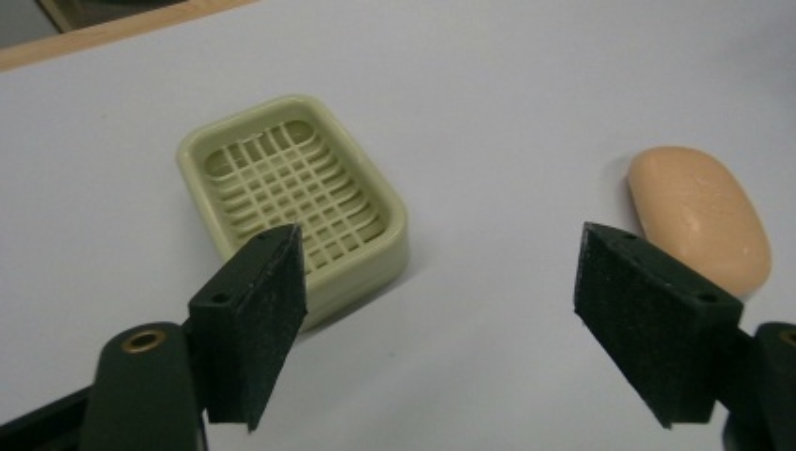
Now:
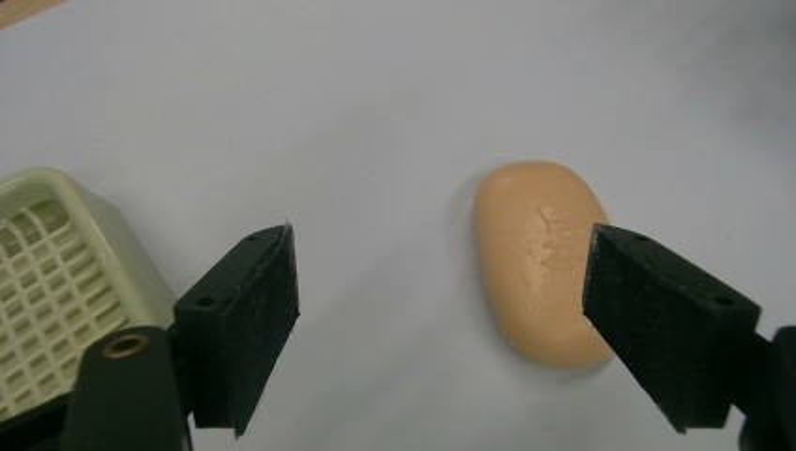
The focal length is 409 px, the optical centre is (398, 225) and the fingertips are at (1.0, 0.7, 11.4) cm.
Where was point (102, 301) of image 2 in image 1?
[342, 193]
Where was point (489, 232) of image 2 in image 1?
[649, 188]
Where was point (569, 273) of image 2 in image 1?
[721, 221]
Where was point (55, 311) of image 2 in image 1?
[306, 194]
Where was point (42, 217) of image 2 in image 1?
[290, 131]
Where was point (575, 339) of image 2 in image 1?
[736, 267]
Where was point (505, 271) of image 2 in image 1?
[667, 215]
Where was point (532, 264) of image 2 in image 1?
[690, 211]
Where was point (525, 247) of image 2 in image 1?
[683, 200]
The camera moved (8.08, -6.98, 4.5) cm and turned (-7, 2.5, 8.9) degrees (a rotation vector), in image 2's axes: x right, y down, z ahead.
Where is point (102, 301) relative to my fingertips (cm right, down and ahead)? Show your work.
In image 1: (342, 193)
Lens distortion: small
Without the rotation = (342, 193) rotated by (7, -2.5, -8.9) degrees = (314, 153)
Shift in x = 314 - 102 = 212 px
Pixels from centre = 314 - 398 = -84 px
Depth = (focal length * move right - pixels from centre * move ahead) / shift = (409 * 8.08 - (-84) * 4.5) / 212 = (3304.72 - (-378)) / 212 = 3682.72 / 212 = 17.4 cm
Right of the camera = (x - centre x) * depth / focal length = (102 - 398) * 17.4 / 409 = -12.6 cm
Down from the camera = (y - centre y) * depth / focal length = (301 - 225) * 17.4 / 409 = 3.2 cm
From the fingertips = (right, down, depth) - fingertips = (-12.6, 3.2, 17.4) - (1.0, 0.7, 11.4) = (-13.6, 2.5, 6.0) cm
Would closing now pinch that exact spot? no
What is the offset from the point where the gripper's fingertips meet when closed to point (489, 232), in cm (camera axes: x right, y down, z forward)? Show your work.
In image 1: (649, 188)
Lens distortion: small
Without the rotation = (649, 188) rotated by (7, -2.5, -8.9) degrees = (618, 101)
Shift in y = 101 - 232 = -131 px
Pixels from centre = 101 - 225 = -124 px
Depth = (focal length * move down - pixels from centre * move ahead) / shift = (409 * (-6.98) - (-124) * 4.5) / (-131) = (-2854.82 - (-558)) / (-131) = -2296.82 / (-131) = 17.5 cm
Right of the camera = (x - centre x) * depth / focal length = (489 - 398) * 17.5 / 409 = 3.9 cm
Down from the camera = (y - centre y) * depth / focal length = (232 - 225) * 17.5 / 409 = 0.3 cm
From the fingertips = (right, down, depth) - fingertips = (3.9, 0.3, 17.5) - (1.0, 0.7, 11.4) = (2.9, -0.4, 6.1) cm
Would closing now pinch that exact spot? no
